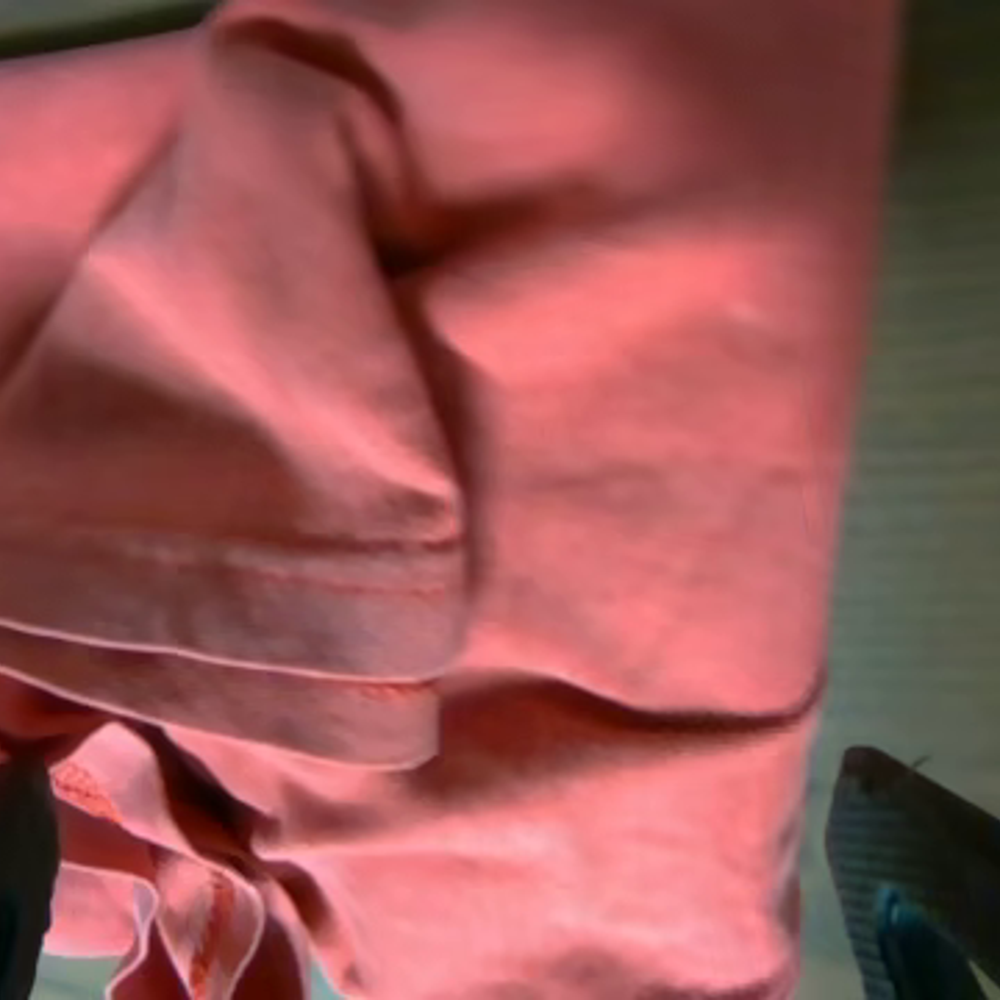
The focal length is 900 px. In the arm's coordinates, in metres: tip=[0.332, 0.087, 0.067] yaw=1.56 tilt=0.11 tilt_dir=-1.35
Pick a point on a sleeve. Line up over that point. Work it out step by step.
Sleeve: at (390, 526)
Spot straight below the gripper: (472, 573)
Error right in the picture ≈ -0.012 m
Error up in the picture ≈ 0.008 m
Picture right, in the arm's axes = (cos(yaw), sin(yaw)) = (cos(1.56), sin(1.56)) = (0.011, 1.000)
Picture up, in the arm's axes = (-sin(yaw), cos(yaw)) = (-1.000, 0.011)
Move = error right · picture right + error up · picture up = -0.012 · (0.011, 1.000) + 0.008 · (-1.000, 0.011) = (-0.008, -0.012) m
Target = tip + move = (0.332, 0.087) + (-0.008, -0.012) = (0.324, 0.075) m
Length of the move = √((-0.008)² + (-0.012)²) = 0.014 m
Lined up already (within 0.02 m)? 0.014 < 0.02, so yes
